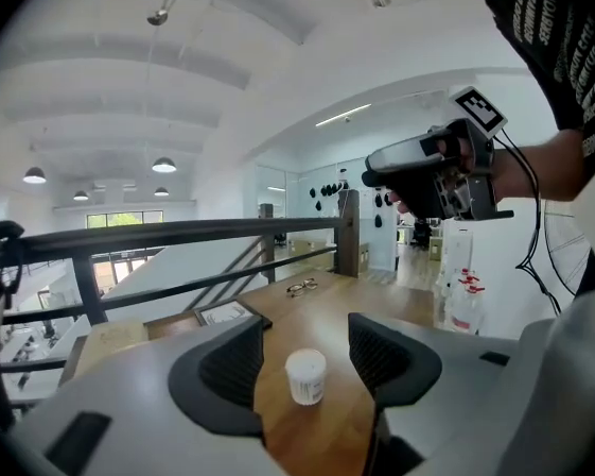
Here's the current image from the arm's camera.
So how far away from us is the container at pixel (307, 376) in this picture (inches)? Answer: It's 6.7 in away.
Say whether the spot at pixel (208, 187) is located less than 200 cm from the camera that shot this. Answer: no
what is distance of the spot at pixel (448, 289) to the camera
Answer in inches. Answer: It's about 60.4 in away.
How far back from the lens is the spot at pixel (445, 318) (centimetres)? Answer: It's about 114.4 cm away.
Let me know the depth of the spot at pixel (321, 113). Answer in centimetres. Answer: Roughly 143.7 cm.
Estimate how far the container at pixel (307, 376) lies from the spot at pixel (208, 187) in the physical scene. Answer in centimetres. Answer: My estimate is 529.6 cm.
